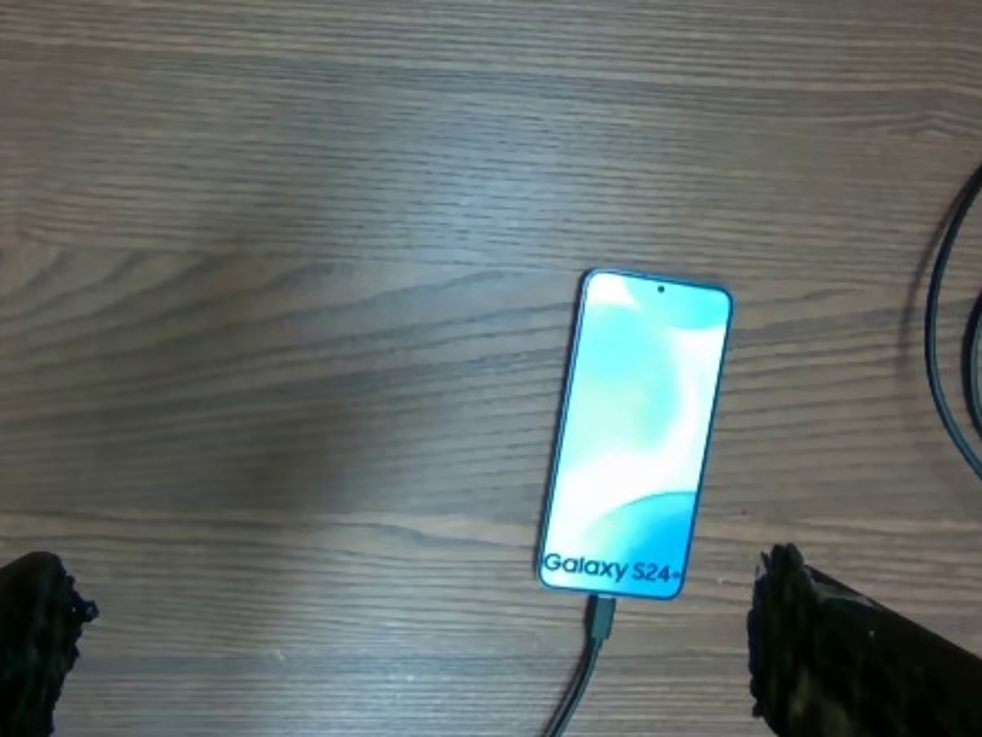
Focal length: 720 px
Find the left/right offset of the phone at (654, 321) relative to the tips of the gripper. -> 0.110 m to the right
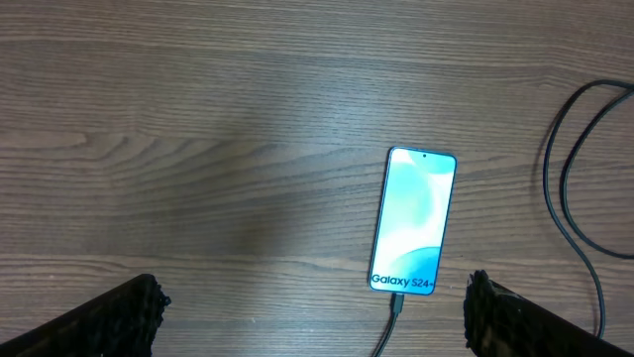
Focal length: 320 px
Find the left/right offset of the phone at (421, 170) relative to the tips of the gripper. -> 0.110 m to the right
